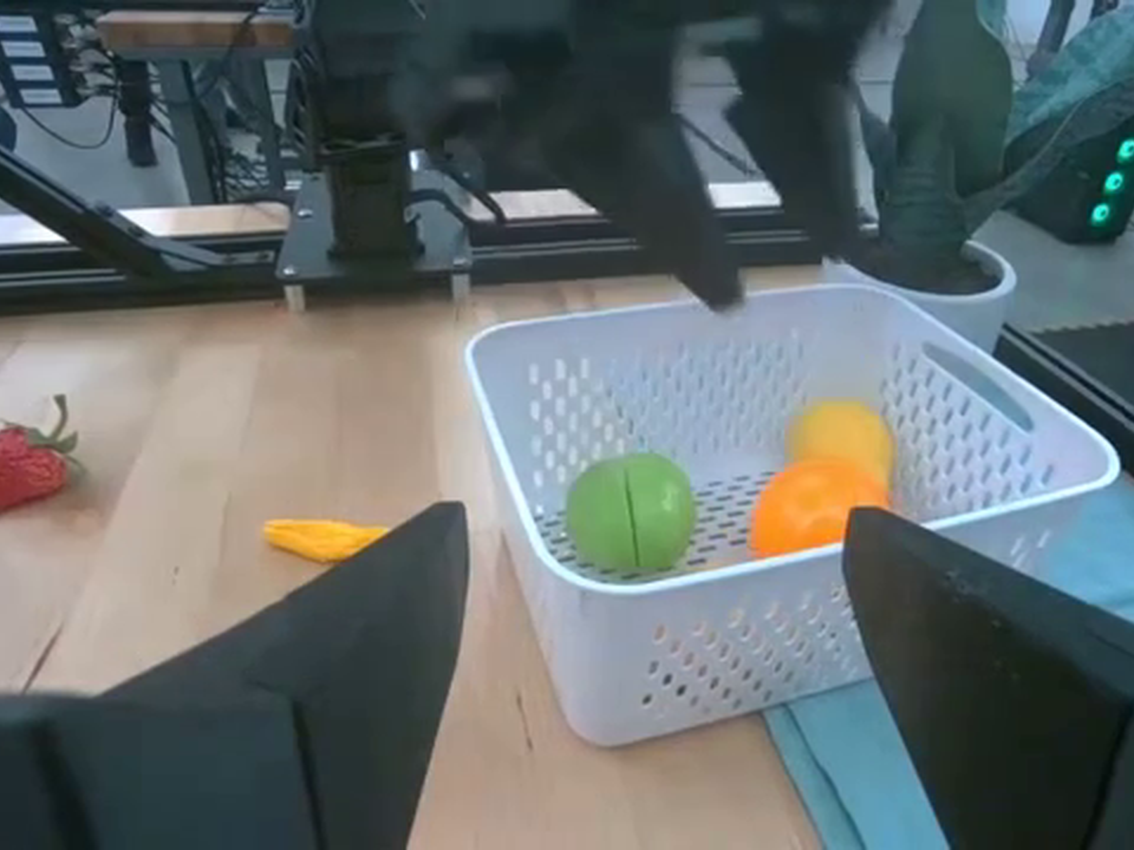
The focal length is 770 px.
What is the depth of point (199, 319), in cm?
48.5
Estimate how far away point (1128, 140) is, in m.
2.641
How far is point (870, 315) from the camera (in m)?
0.351
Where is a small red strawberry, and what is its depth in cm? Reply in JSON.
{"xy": [31, 468], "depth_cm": 33.0}
